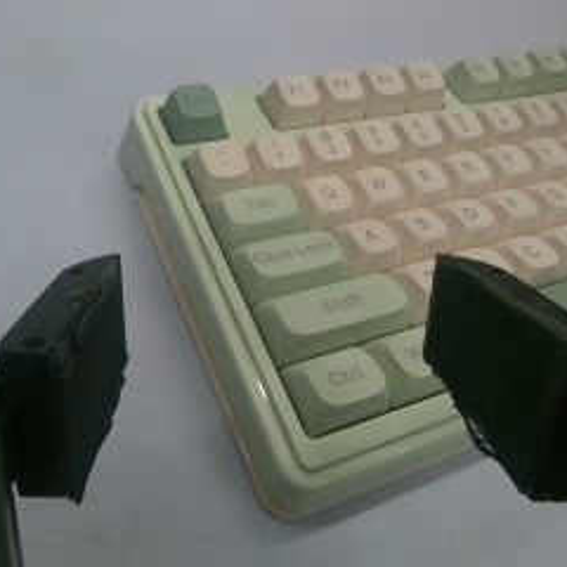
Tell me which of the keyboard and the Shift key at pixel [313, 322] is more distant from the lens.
That's the keyboard.
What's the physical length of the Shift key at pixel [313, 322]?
I make the Shift key at pixel [313, 322] about 4.1 cm.
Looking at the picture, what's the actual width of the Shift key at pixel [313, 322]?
1.6 cm, roughly.
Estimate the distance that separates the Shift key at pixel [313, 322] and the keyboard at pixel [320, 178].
Looks like 5.4 cm.
